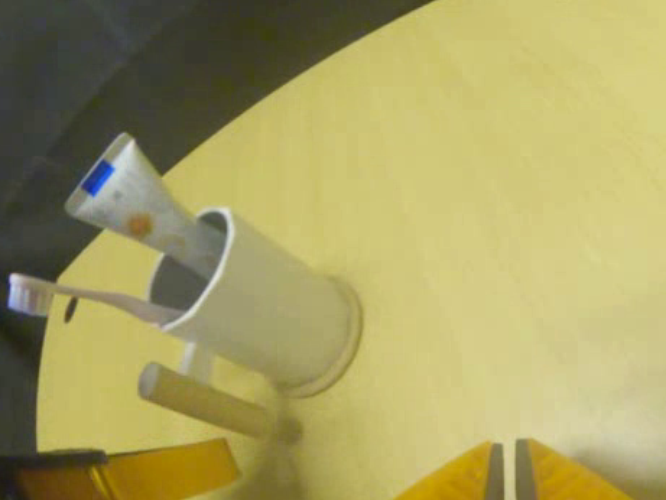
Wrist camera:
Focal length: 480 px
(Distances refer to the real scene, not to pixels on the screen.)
how far away is point [509, 45] from point [243, 85]
37.4 cm.
What's the camera depth reading for point [561, 406]?
19.7 cm.
From point [640, 441], how far is point [567, 123]?
24.9 cm.
Let me know the depth of point [593, 311].
21.2 cm.
depth of point [567, 123]
29.1 cm.
